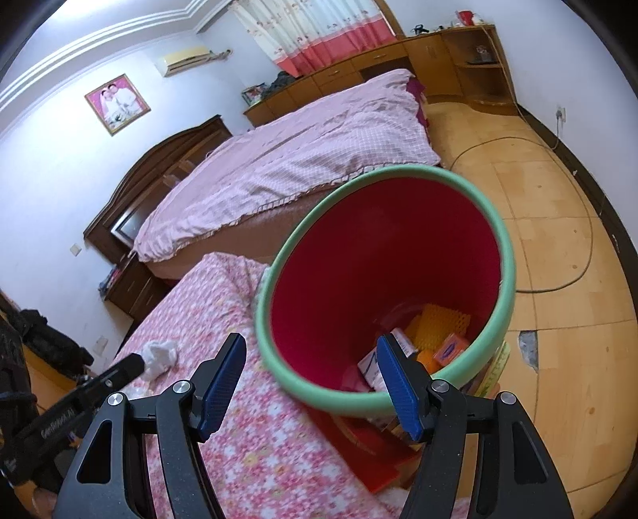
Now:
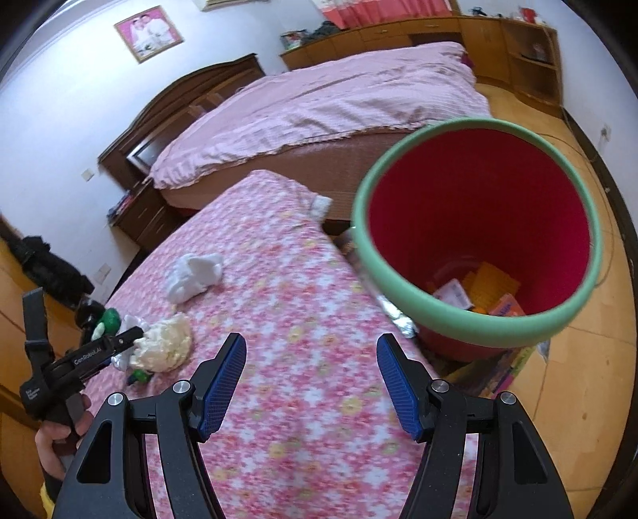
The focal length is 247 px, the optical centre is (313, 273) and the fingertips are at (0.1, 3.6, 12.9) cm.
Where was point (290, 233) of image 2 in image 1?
[219, 321]
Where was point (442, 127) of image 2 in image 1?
[355, 184]
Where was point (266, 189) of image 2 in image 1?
[210, 276]
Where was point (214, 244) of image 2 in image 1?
[173, 329]
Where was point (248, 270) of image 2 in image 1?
[193, 353]
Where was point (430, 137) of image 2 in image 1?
[343, 197]
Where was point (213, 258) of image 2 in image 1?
[168, 345]
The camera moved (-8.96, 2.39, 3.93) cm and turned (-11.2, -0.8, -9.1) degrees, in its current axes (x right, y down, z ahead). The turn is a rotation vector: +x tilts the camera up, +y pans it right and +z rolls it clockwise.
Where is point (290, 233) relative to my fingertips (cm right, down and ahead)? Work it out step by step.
Match in image 1: (219, 321)
Lens distortion: too large to triangulate
Depth by eye ≈ 24.6 cm
Right of the camera = (x - centre x) × depth / focal length = (290 - 313) × 24.6 / 247 = -2.3 cm
Down from the camera = (y - centre y) × depth / focal length = (233 - 273) × 24.6 / 247 = -4.0 cm
Offset = (right, down, depth) - fingertips = (-2.3, -4.0, 24.6) - (0.1, 3.6, 12.9) = (-2.4, -7.6, 11.7) cm
Between the fingers? no
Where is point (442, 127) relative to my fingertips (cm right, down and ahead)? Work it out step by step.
Match in image 1: (355, 184)
Lens distortion: too large to triangulate
Depth by eye ≈ 21.6 cm
Right of the camera ≈ 14.7 cm
Down from the camera ≈ -16.6 cm
Offset = (right, down, depth) - fingertips = (14.7, -16.6, 21.6) - (0.1, 3.6, 12.9) = (14.6, -20.2, 8.7) cm
Between the fingers? no
